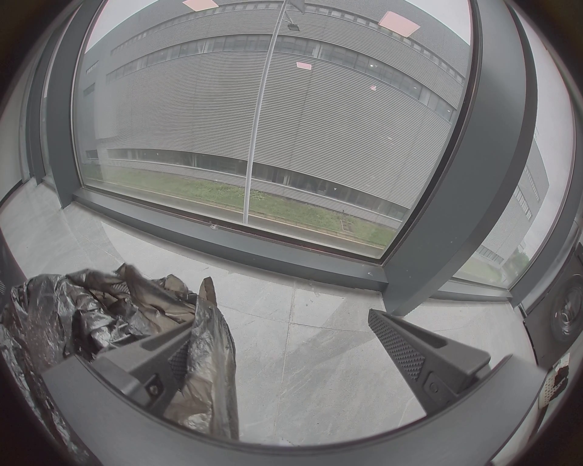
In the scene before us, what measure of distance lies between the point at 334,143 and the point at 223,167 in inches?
10.22

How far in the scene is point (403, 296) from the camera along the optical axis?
30.8 cm

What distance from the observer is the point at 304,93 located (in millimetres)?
243

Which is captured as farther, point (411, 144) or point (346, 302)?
point (346, 302)

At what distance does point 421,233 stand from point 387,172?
0.165m

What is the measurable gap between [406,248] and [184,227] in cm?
58.3

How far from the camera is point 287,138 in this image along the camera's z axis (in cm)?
29.8

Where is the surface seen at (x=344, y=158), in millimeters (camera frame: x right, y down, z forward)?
(115, -159, 306)

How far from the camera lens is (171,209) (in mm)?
408

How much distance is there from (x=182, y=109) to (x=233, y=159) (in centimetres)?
19.1

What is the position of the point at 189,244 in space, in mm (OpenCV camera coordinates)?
(-265, 30, 373)

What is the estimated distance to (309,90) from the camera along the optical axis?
23.9 cm

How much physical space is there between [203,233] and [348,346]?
0.430 meters

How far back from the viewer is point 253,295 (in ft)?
1.072

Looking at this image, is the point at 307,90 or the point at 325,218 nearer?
the point at 307,90

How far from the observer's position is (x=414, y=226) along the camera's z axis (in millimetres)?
329

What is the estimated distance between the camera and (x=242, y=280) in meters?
0.349

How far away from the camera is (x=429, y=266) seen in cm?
26.7

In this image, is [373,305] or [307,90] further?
[373,305]

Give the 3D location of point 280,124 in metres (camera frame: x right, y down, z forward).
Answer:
(-0.019, -0.222, 0.282)

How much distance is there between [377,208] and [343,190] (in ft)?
0.329
